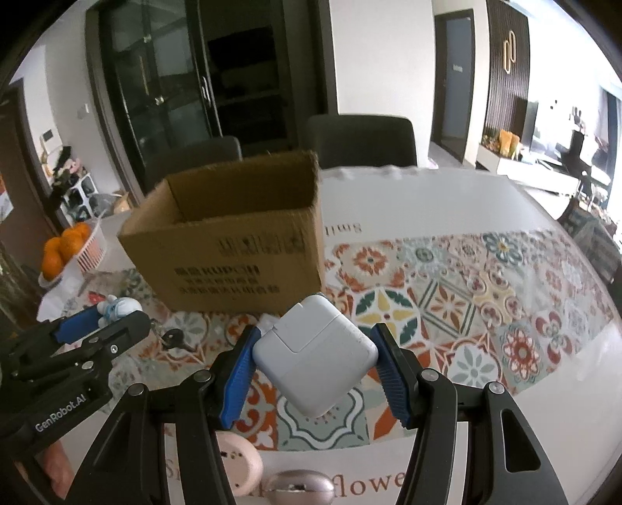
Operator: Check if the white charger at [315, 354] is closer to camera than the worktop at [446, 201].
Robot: Yes.
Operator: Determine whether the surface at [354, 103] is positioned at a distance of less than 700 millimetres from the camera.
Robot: No.
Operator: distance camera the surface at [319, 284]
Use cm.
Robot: 25.4 centimetres.
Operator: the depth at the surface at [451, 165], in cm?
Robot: 235.2 centimetres.
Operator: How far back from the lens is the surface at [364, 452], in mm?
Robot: 180 millimetres.
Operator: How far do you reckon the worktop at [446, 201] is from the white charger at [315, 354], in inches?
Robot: 19.7 inches.
